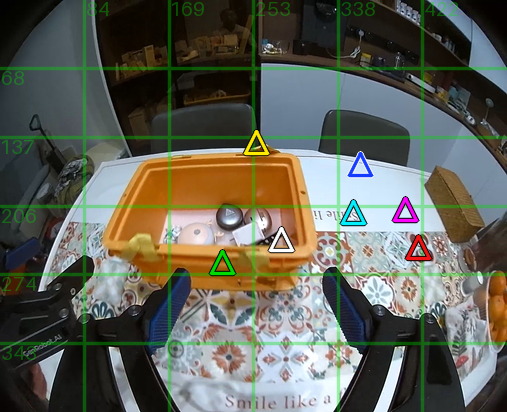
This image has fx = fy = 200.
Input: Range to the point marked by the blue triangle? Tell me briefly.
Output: I'd estimate 55.1 cm.
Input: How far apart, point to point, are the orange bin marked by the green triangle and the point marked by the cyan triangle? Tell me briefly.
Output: 34.6 cm
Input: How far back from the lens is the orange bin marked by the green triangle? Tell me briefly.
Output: Approximately 23.4 cm.
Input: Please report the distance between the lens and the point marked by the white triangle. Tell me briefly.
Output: The depth is 37.0 cm.
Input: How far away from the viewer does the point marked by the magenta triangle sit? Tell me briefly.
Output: The point marked by the magenta triangle sits about 44.2 cm away.
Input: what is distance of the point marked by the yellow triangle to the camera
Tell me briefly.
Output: The camera is 62.8 cm from the point marked by the yellow triangle.
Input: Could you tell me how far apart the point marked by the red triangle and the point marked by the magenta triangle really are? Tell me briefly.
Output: Estimated: 12.6 cm.
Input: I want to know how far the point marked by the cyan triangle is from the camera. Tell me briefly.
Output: I'd say 43.2 cm.
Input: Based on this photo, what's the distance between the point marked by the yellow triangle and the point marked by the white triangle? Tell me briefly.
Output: Roughly 39.7 cm in a straight line.
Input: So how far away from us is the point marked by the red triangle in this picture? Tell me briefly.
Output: Close to 36.7 cm.
